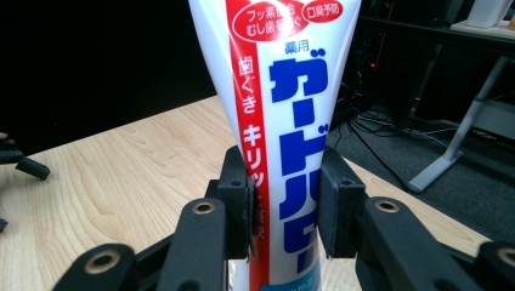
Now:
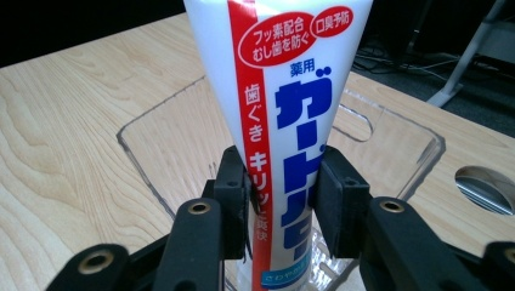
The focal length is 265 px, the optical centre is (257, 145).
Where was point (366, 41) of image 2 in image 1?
[371, 105]
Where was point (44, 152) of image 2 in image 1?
[111, 220]
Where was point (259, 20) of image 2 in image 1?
moved
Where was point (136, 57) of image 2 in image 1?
[178, 137]
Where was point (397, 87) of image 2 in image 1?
[400, 151]
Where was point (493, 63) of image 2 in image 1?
[491, 133]
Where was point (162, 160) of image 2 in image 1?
hidden
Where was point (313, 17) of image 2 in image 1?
moved
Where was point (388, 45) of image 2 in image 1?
[391, 110]
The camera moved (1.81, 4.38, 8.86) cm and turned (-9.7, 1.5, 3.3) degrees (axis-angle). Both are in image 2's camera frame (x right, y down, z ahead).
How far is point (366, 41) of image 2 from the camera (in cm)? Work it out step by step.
Match in image 1: (371, 105)
Lens distortion: small
Without the rotation = (371, 105) rotated by (9.7, -1.5, -3.3) degrees = (364, 52)
Disparity in y = 52 - 41 = 11 px
Pixels from centre = 52 - 145 = -93 px
Depth = (focal length × move down - pixels from centre × move ahead) / disparity = (265 × 4.38 - (-93) × 8.86) / 11 = (1160.7 - (-823.98)) / 11 = 1984.68 / 11 = 180.4 cm
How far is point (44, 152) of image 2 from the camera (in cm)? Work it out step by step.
Match in image 1: (111, 220)
Lens distortion: small
Without the rotation = (111, 220) rotated by (9.7, -1.5, -3.3) degrees = (110, 182)
Disparity in x = 110 - 44 = 66 px
Pixels from centre = 110 - 257 = -147 px
Depth = (focal length × move right - pixels from centre × move ahead) / disparity = (265 × 1.81 - (-147) × 8.86) / 66 = (479.65 - (-1302.42)) / 66 = 1782.07 / 66 = 27.0 cm
